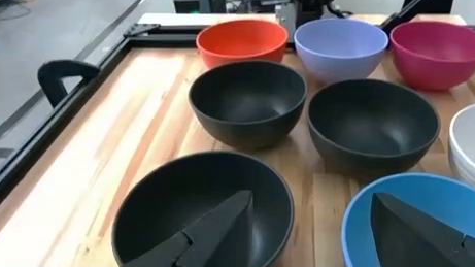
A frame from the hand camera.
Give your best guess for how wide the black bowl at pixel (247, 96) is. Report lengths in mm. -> 143 mm
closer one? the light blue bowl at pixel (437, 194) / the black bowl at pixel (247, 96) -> the light blue bowl
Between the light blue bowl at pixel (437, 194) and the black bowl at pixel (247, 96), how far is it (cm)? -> 29.4 cm
